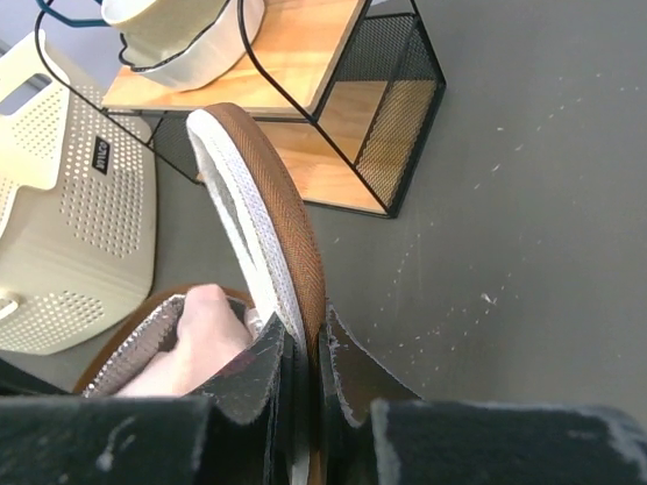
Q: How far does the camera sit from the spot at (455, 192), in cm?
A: Approximately 42.5 centimetres
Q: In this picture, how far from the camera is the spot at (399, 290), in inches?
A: Approximately 16.3 inches
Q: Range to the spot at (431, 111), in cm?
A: Approximately 46.8 centimetres
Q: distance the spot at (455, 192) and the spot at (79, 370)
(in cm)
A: Approximately 51.8 centimetres
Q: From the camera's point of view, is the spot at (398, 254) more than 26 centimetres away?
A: Yep
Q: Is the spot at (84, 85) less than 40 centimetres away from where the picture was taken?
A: Nope
